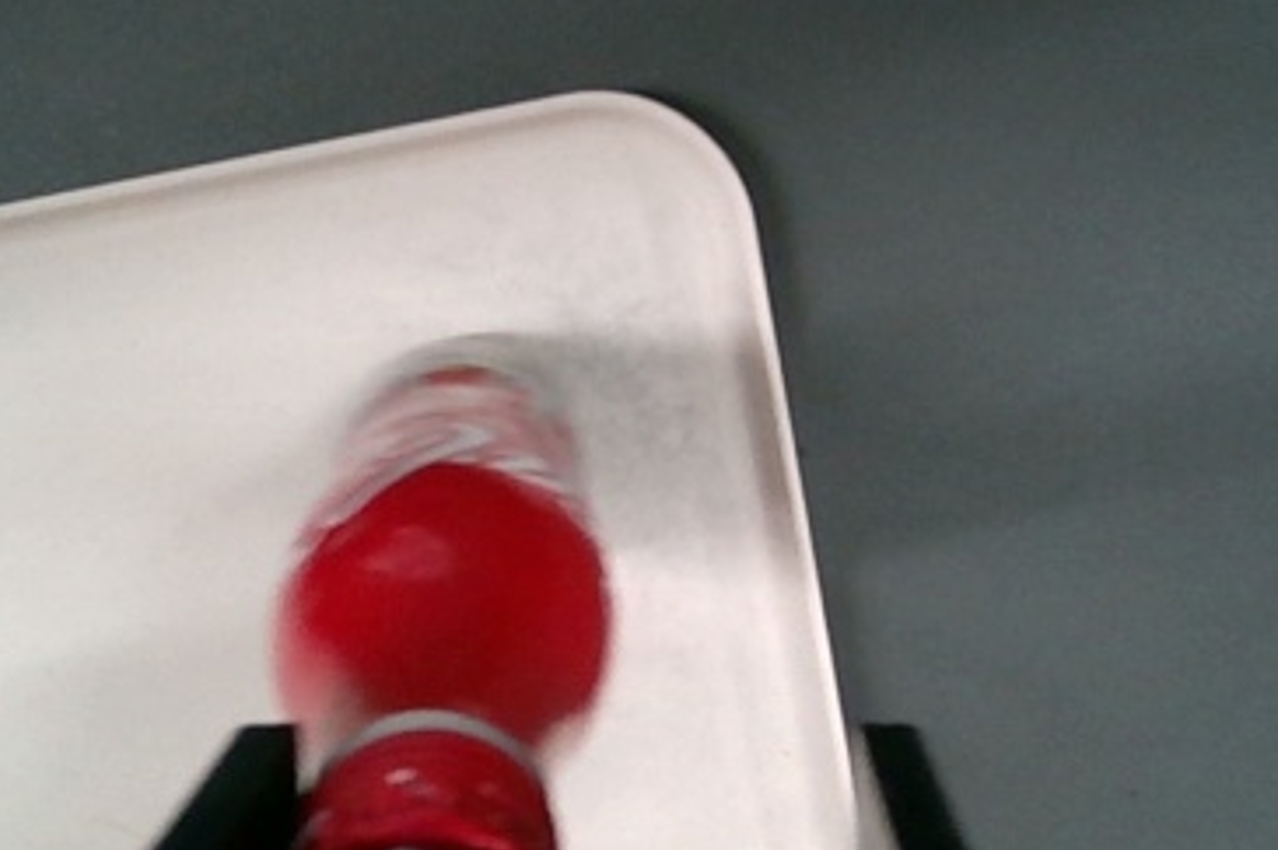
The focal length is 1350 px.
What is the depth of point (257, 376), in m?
0.31
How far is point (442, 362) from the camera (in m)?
0.31
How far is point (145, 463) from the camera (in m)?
0.31
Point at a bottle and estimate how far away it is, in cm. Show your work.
Position in the image: (442, 617)
Endpoints: (285, 699), (593, 699)
Size in pixels = 593 - 285 = 308 px
Actual size: about 3.7 cm
Distance from the camera = focal length * actual size / size in pixels = 1350 * 3.7 / 308 = 16.2 cm
